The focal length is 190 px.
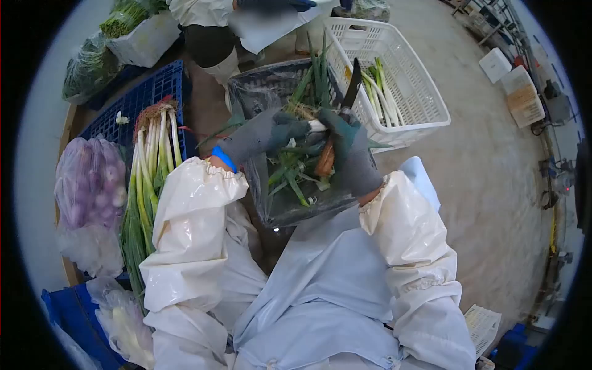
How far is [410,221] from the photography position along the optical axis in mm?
255

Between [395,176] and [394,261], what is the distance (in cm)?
13.9

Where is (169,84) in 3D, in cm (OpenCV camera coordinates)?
(-62.3, -48.3, 63.2)

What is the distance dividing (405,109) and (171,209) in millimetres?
1007

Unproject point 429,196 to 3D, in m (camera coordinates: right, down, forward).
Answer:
(0.256, 0.019, 0.317)

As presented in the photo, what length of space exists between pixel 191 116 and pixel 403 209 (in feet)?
3.214

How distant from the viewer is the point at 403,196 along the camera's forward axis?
25.5 cm

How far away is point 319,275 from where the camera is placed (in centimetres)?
37.1

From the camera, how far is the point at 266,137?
0.880 feet

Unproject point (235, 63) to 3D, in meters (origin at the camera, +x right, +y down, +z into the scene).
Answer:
(-0.258, -0.481, 0.591)

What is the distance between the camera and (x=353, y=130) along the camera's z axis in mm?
281

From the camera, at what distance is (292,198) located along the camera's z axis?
24.37 inches

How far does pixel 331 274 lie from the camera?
1.208 feet

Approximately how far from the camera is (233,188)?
243 millimetres

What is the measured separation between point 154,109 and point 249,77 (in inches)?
16.55

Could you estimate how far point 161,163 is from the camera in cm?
54.9
